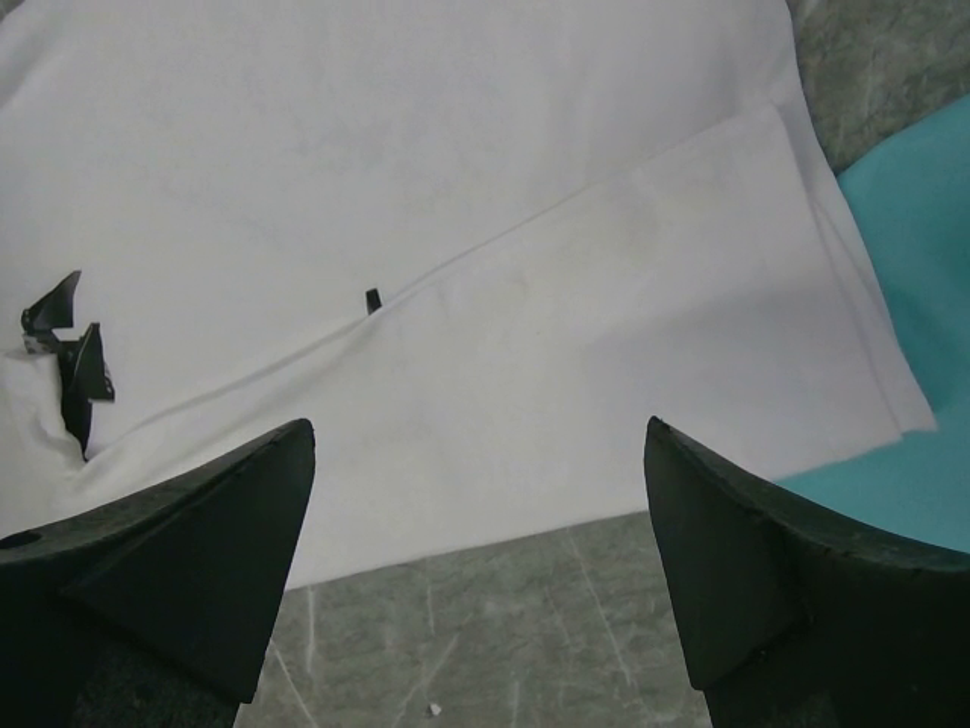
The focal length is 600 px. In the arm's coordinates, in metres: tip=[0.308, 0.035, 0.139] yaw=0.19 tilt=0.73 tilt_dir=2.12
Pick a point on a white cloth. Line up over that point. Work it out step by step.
White cloth: at (587, 203)
Spot straight below the gripper: (573, 346)
Error right in the image ≈ 0.005 m
Error up in the image ≈ 0.062 m
Image right, in the arm's axes = (cos(yaw), sin(yaw)) = (cos(0.19), sin(0.19)) = (0.982, 0.189)
Image up, in the arm's axes = (-sin(yaw), cos(yaw)) = (-0.189, 0.982)
Move = error right × image right + error up × image up = 0.005 × (0.982, 0.189) + 0.062 × (-0.189, 0.982) = (-0.007, 0.062) m
New position = tip + move = (0.308, 0.035) + (-0.007, 0.062) = (0.301, 0.097) m
Length of the move = √((-0.007)² + 0.062²) = 0.062 m
Lined up before the move (within 0.02 m)? 0.062 ≥ 0.02, so no
